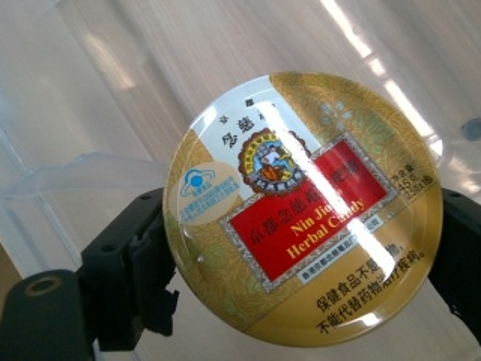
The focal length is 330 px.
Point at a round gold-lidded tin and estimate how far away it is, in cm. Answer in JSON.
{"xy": [304, 197], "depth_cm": 7.0}
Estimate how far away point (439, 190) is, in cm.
7.2
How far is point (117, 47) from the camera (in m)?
0.179
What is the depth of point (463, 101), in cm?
16.5
